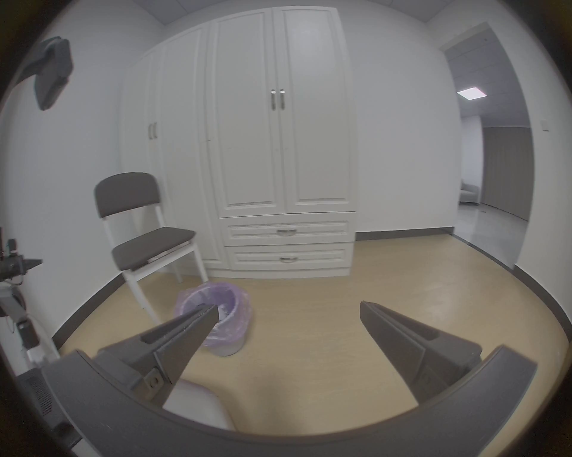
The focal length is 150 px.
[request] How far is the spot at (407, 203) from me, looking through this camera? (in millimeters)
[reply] 1308 mm
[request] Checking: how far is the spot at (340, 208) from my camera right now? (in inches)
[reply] 32.1 in
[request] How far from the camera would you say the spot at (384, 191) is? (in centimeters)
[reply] 129.1 cm
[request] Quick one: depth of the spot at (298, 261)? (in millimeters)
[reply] 945 mm
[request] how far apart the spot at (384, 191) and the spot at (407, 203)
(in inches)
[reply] 12.3 in
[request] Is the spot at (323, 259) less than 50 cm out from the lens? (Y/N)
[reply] N
